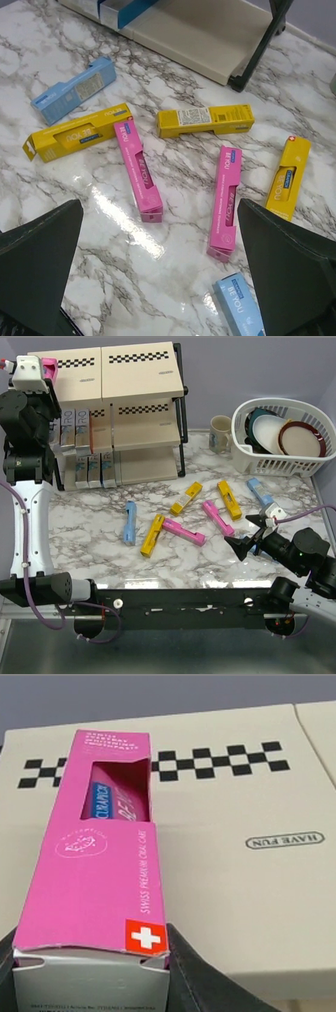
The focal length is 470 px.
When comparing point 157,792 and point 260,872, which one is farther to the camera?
point 157,792

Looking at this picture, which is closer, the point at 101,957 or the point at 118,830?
the point at 101,957

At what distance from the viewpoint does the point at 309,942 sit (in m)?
0.21

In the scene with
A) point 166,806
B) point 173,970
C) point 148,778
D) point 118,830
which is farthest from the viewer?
point 166,806

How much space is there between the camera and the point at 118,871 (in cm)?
13.5

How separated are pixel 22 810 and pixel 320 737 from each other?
0.699 ft

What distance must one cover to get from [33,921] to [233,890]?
0.14 m

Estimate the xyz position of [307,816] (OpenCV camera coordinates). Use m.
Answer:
(0.080, -0.016, 0.283)

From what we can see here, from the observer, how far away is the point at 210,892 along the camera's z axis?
239mm

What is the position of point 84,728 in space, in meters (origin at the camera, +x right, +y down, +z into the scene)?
(-0.066, -0.091, 0.374)

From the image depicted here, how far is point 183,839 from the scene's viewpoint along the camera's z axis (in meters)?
0.27

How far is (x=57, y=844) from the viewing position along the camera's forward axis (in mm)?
144

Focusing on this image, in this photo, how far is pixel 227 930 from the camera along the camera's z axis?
0.22m

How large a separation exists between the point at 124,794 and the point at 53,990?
109mm

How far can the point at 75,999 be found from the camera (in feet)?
0.37

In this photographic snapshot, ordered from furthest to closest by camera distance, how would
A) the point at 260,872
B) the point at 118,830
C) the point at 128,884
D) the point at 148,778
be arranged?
the point at 260,872 > the point at 148,778 > the point at 118,830 > the point at 128,884

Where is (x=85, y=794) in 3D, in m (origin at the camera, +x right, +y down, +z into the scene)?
(-0.030, -0.018, 0.173)

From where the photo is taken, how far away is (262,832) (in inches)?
10.82

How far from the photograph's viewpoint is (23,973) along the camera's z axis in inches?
4.08

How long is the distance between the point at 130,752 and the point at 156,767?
0.12 metres

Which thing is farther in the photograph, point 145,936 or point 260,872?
point 260,872

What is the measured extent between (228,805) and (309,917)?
3.79 inches

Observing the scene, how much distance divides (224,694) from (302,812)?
0.24 m
